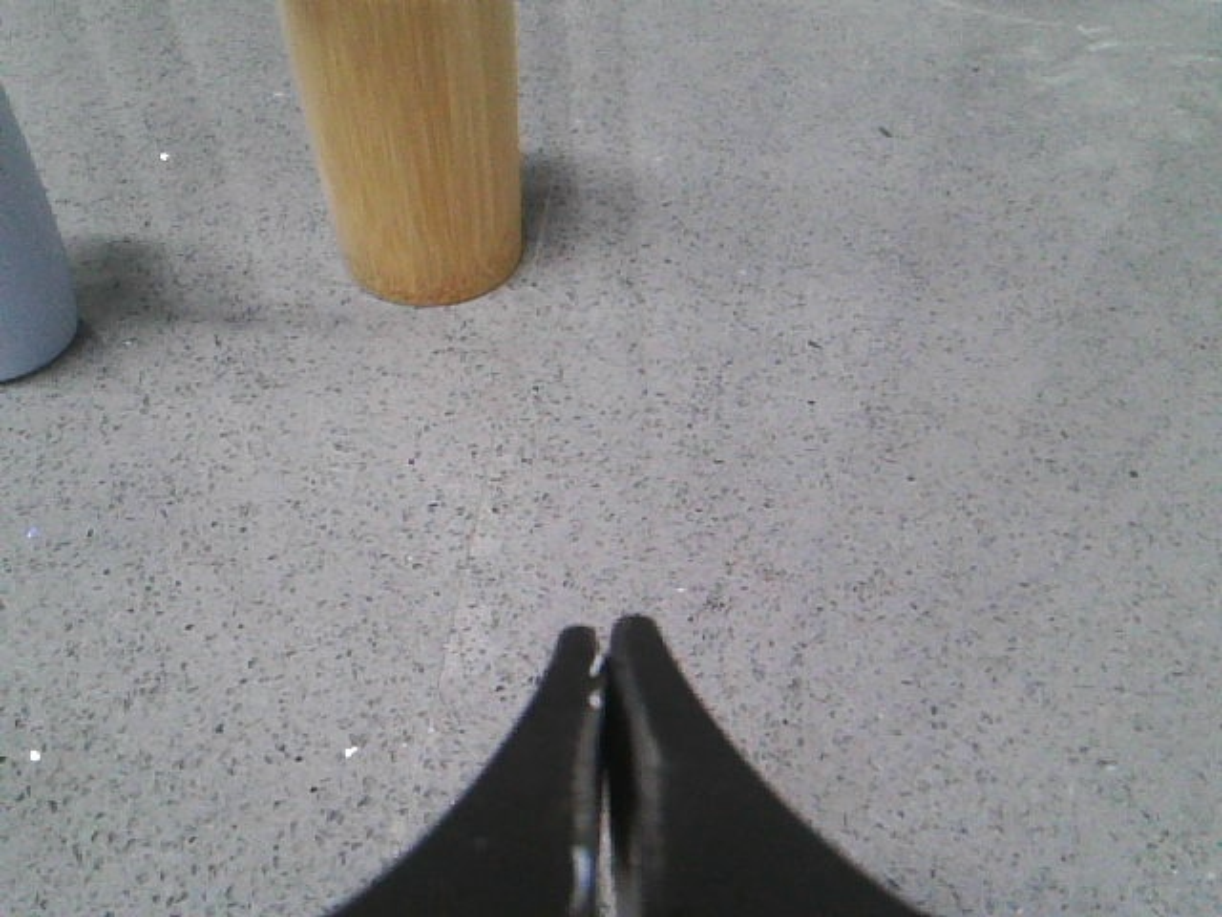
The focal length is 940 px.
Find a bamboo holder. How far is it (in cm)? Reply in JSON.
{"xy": [405, 81], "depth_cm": 31.9}
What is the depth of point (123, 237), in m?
0.42
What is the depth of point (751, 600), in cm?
30.6
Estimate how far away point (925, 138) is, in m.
0.50
